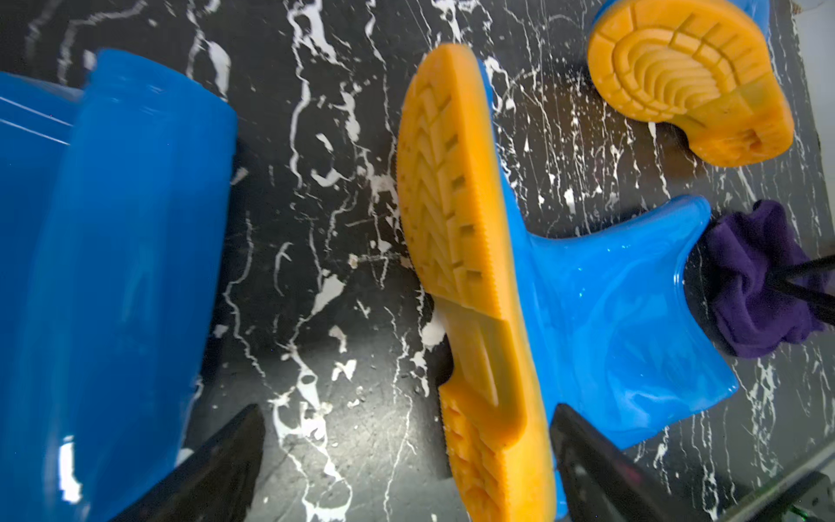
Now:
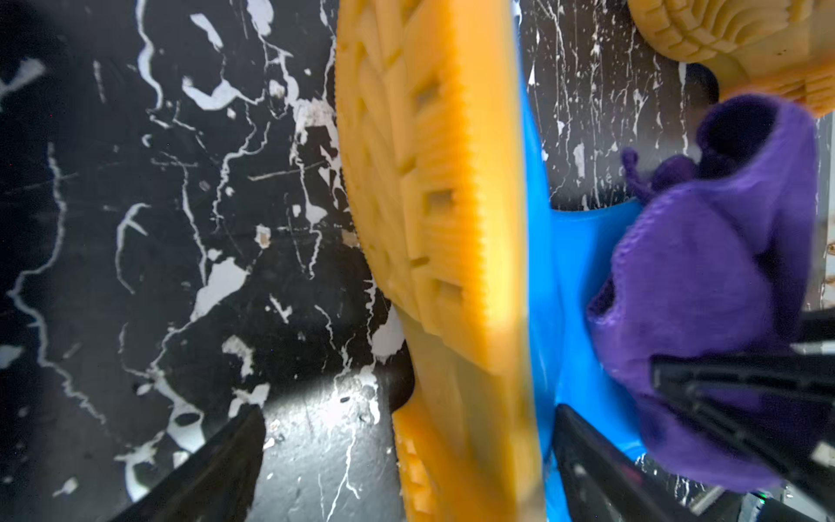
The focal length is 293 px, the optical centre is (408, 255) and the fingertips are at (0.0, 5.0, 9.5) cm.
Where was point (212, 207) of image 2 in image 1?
[325, 243]
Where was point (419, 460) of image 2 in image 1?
[460, 413]
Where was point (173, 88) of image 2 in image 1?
[306, 175]
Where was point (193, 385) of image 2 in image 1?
[312, 356]
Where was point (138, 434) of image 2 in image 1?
[281, 386]
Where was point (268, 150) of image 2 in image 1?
[356, 208]
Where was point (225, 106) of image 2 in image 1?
[334, 183]
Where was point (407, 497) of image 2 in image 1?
[452, 451]
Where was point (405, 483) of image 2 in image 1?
[450, 440]
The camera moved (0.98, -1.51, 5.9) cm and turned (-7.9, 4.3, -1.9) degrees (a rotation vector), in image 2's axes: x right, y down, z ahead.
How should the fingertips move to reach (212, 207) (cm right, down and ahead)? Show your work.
Same point in image 1: (325, 243)
Lens distortion: small
With the camera's turn undone = (325, 243) rotated by (7.9, -4.3, 1.9) degrees = (300, 198)
Disparity in x = 300 - 212 = 88 px
Pixels from centre = 300 - 408 = -108 px
Depth = (focal length × move right - pixels from centre × move ahead) / disparity = (293 × 0.98 - (-108) × 5.9) / 88 = (287.14 - (-637.2)) / 88 = 924.34 / 88 = 10.5 cm
Right of the camera = (x - centre x) × depth / focal length = (212 - 408) × 10.5 / 293 = -7.0 cm
Down from the camera = (y - centre y) × depth / focal length = (207 - 255) × 10.5 / 293 = -1.7 cm
From the fingertips = (right, down, depth) - fingertips = (-7.0, -1.7, 10.5) - (0.0, 5.0, 9.5) = (-7.0, -6.7, 1.0) cm
Would the fingertips close on that exact spot? no
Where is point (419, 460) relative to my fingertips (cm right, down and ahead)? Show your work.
Same point in image 1: (460, 413)
Lens distortion: small
With the camera's turn undone = (460, 413) rotated by (7.9, -4.3, 1.9) degrees = (431, 364)
Disparity in y = 364 - 460 = -96 px
Pixels from centre = 364 - 255 = 109 px
Depth = (focal length × move down - pixels from centre × move ahead) / disparity = (293 × (-1.51) - 109 × 5.9) / (-96) = (-442.43 - 643.1) / (-96) = -1085.53 / (-96) = 11.3 cm
Right of the camera ≈ 0.4 cm
Down from the camera ≈ 7.5 cm
From the fingertips = (right, down, depth) - fingertips = (0.4, 7.5, 11.3) - (0.0, 5.0, 9.5) = (0.4, 2.5, 1.8) cm
Would the fingertips close on that exact spot? no
